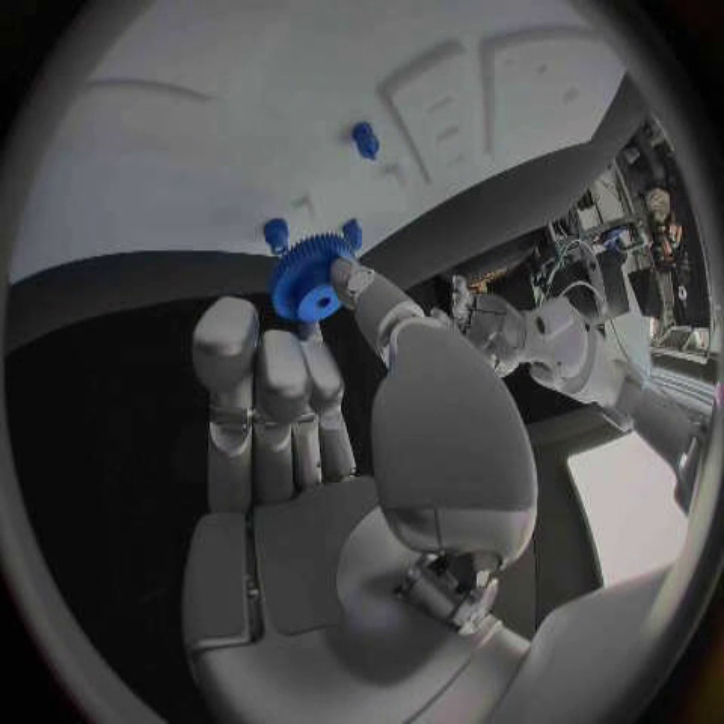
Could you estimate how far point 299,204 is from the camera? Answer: 15 centimeters
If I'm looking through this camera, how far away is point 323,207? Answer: 16 centimeters
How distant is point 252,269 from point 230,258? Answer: 4 centimeters
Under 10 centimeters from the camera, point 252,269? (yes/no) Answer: no
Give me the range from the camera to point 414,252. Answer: 37 centimeters
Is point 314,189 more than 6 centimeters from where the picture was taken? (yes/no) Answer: yes
